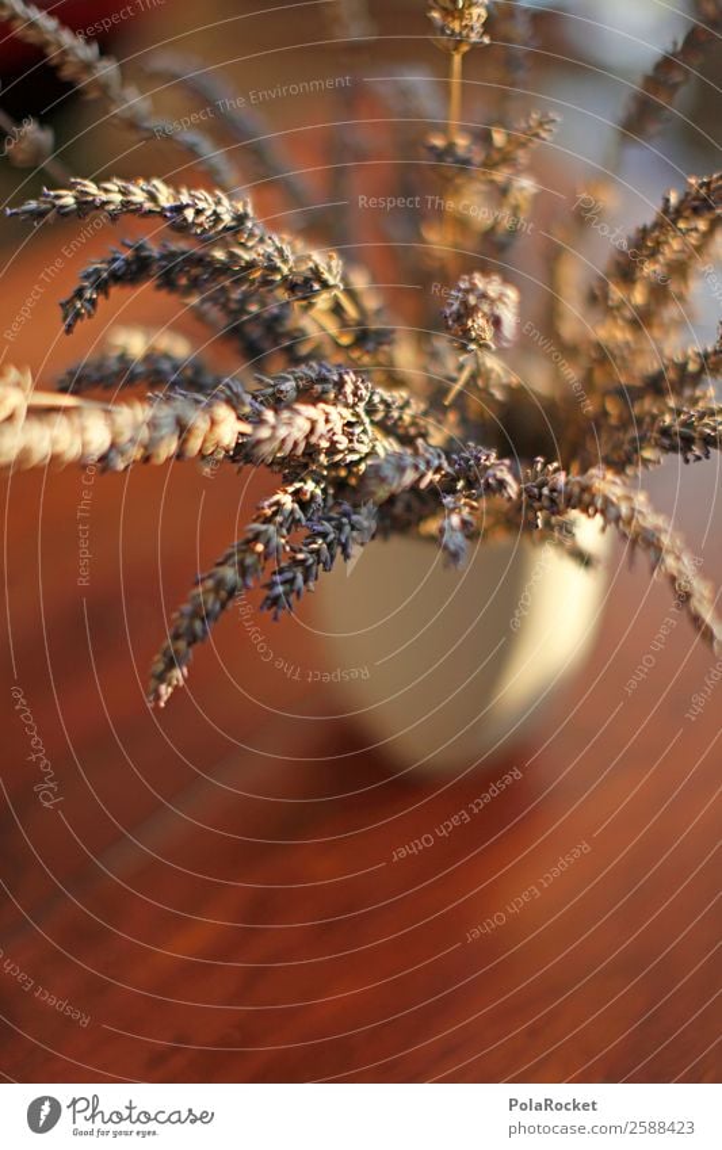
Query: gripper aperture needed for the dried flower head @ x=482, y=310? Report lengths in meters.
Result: 0.018 m
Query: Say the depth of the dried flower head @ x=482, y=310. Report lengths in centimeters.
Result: 31.9 cm
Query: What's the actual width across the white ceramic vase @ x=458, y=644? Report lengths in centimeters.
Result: 7.9 cm
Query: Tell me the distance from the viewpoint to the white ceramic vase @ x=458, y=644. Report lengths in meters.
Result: 0.380 m
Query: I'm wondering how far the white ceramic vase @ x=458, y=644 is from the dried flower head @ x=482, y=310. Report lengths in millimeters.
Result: 100 mm
